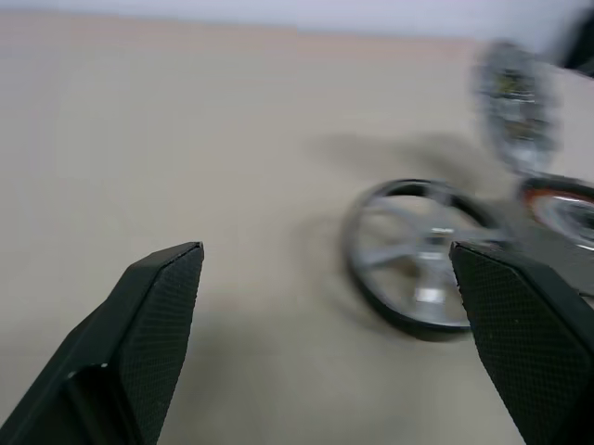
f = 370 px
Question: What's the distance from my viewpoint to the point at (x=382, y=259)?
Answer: 18.5 centimeters

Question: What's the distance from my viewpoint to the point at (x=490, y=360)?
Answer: 8.3 centimeters

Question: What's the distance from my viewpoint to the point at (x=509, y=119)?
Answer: 23.9 centimeters

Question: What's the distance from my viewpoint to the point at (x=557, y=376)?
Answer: 6.3 centimeters

